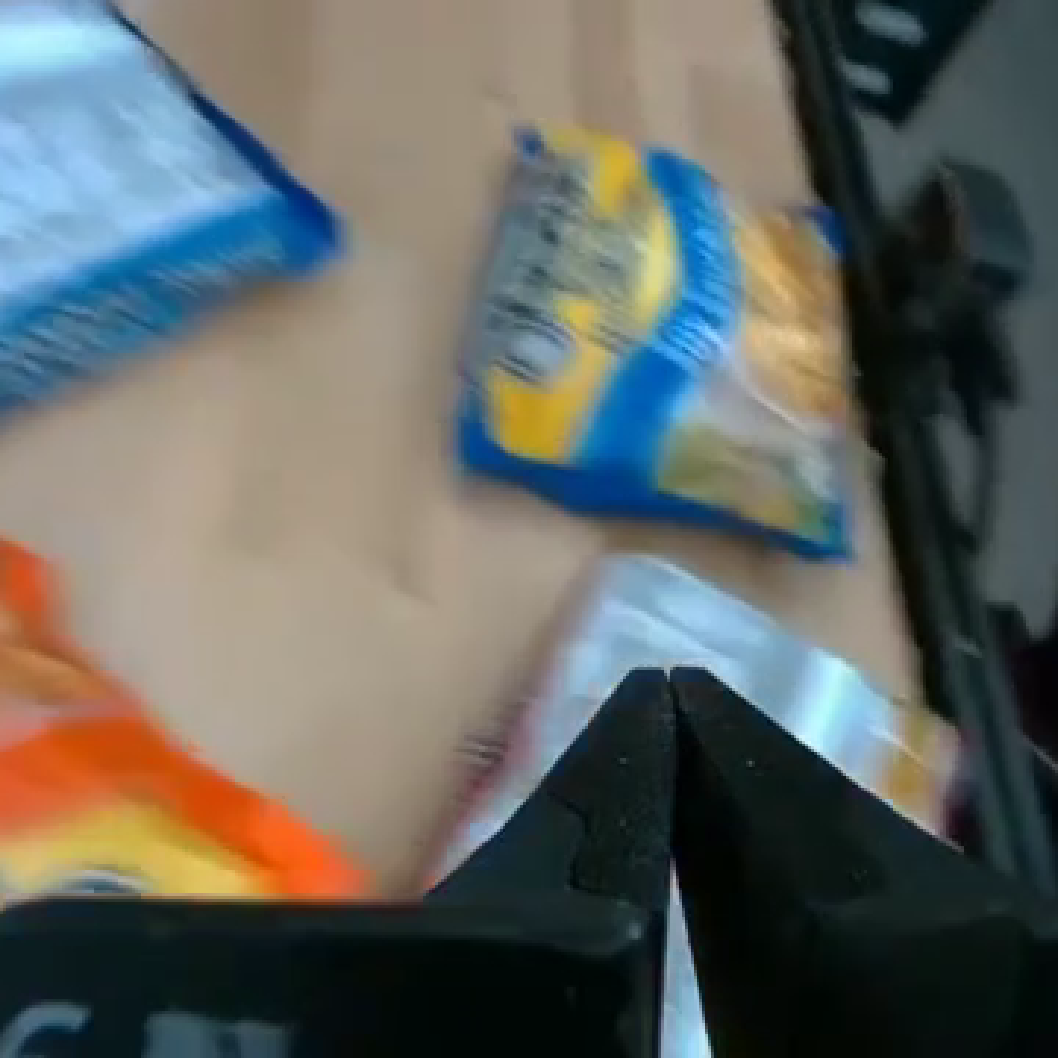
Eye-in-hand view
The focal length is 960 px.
Question: Determine whether the packet at (659, 368) is wider than 8.8 centimetres.
Answer: Yes.

Question: Need depth of the packet at (659, 368) from the camera. Give it in centimetres. Just the number.
Answer: 26

